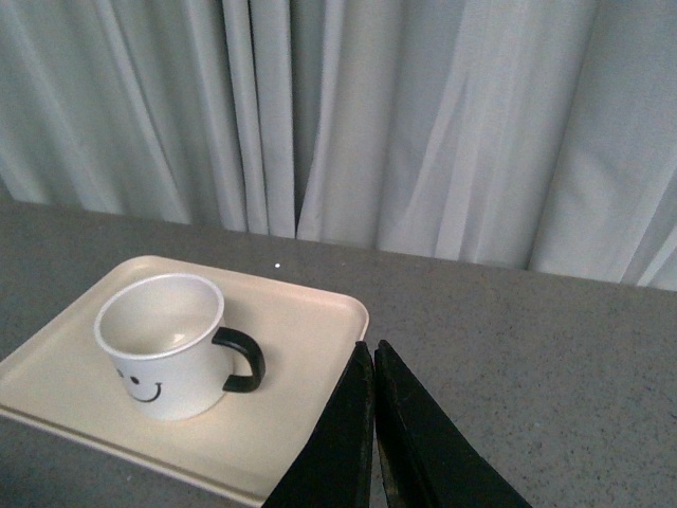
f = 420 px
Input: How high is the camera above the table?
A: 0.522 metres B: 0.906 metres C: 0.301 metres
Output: C
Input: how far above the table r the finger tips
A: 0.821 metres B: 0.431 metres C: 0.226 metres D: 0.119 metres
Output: C
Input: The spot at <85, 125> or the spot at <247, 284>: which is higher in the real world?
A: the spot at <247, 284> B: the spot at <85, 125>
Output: B
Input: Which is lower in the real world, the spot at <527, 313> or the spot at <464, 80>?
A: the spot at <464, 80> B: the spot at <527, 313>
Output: B
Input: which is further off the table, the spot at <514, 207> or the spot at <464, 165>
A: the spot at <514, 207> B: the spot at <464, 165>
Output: B
